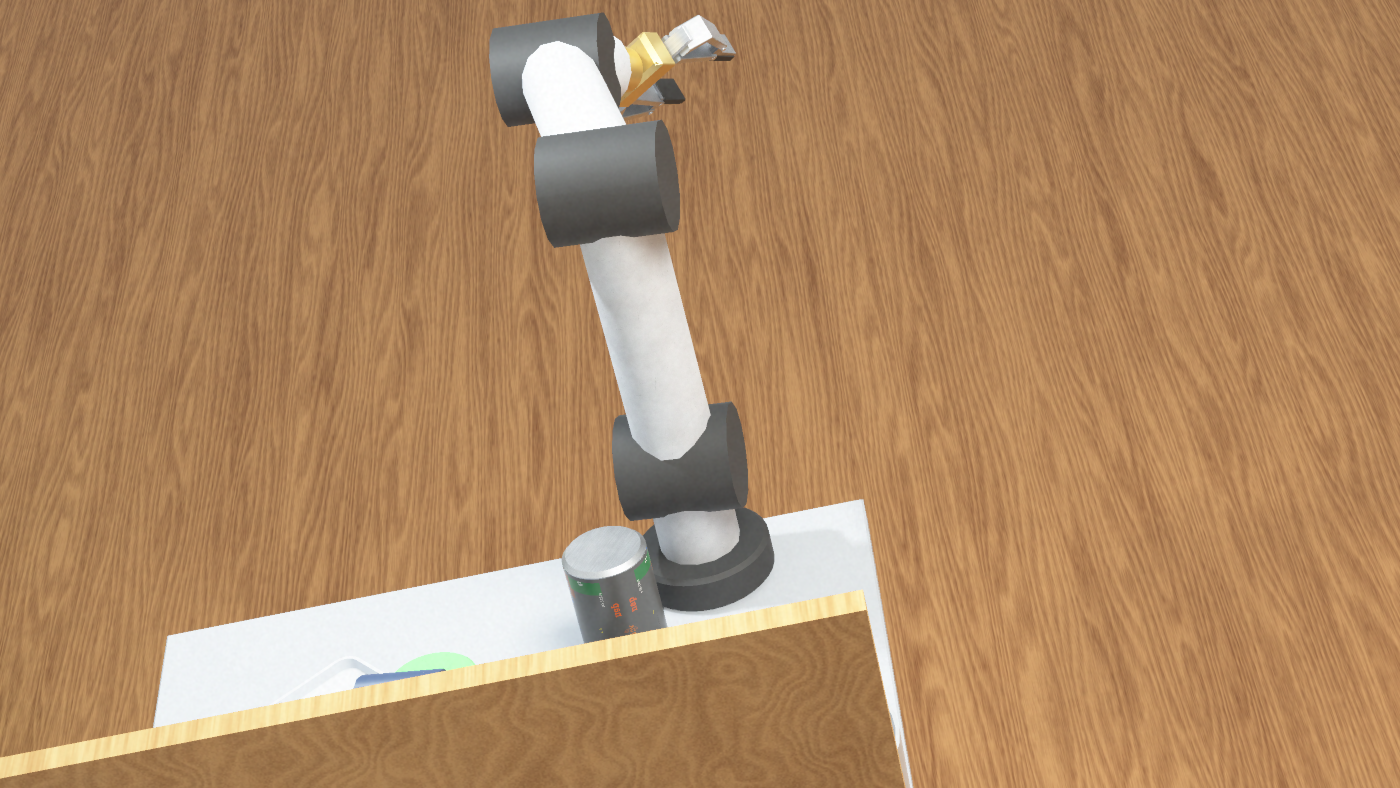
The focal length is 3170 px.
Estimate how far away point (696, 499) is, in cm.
273.5
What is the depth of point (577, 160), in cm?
256.5
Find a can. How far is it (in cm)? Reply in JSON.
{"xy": [612, 584], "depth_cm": 267.5}
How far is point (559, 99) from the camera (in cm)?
272.9
